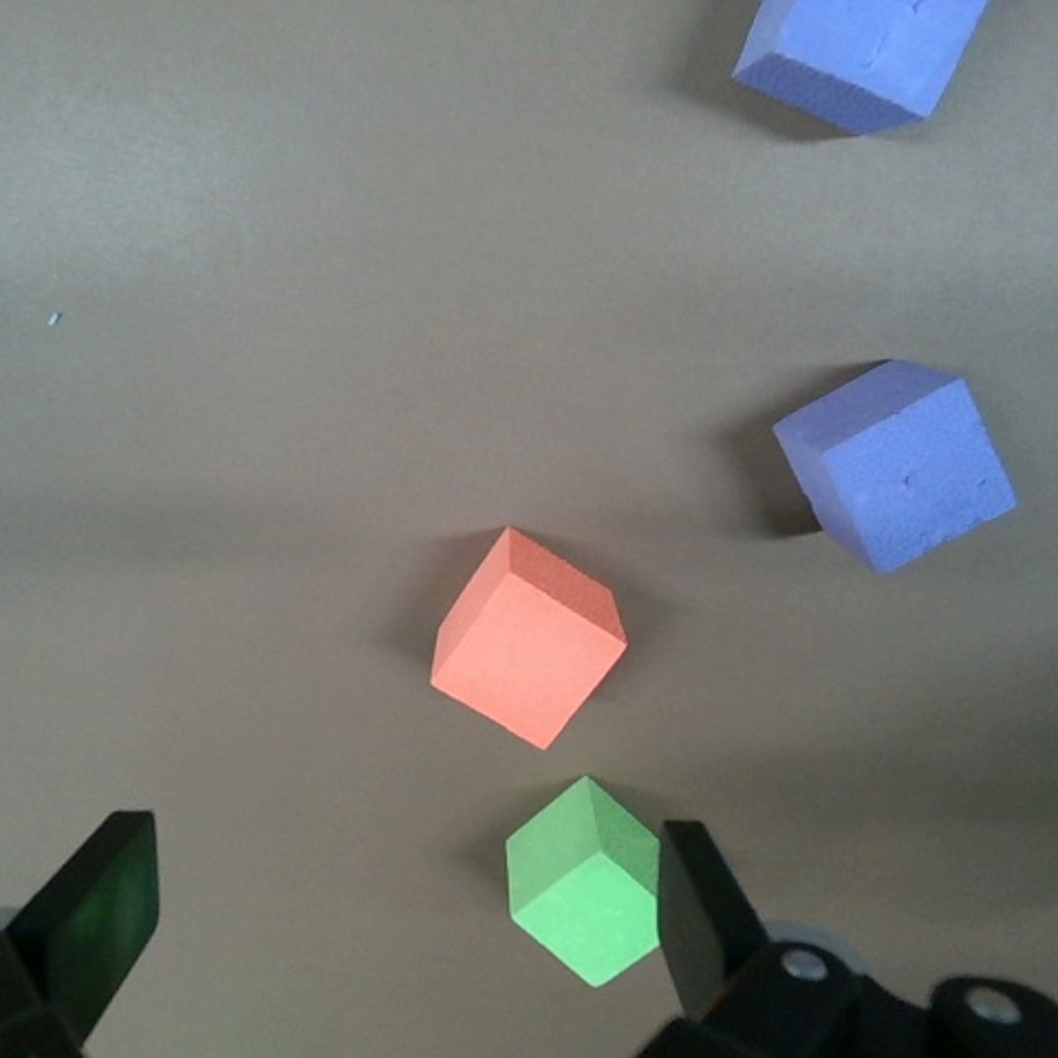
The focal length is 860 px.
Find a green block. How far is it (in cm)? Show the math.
Position in the image: (580, 865)
Opposite edges: (528, 823), (653, 947)
Apparent span = sqrt((653 - 528)^2 + (947 - 823)^2) = 176 px
Physical span: about 8.3 cm
Distance from the camera = focal length * physical span / apparent span = 860 * 8.3 / 176 = 40.6 cm
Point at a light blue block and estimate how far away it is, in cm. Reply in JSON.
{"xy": [893, 461], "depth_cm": 32.4}
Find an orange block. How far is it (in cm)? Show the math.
Position in the image: (532, 638)
Opposite edges: (484, 712), (576, 570)
Apparent span = sqrt((576 - 484)^2 + (712 - 570)^2) = 169 px
Physical span: about 7.7 cm
Distance from the camera = focal length * physical span / apparent span = 860 * 7.7 / 169 = 39.2 cm
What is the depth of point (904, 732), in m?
0.429
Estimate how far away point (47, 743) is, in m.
0.452
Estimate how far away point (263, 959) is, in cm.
49.5
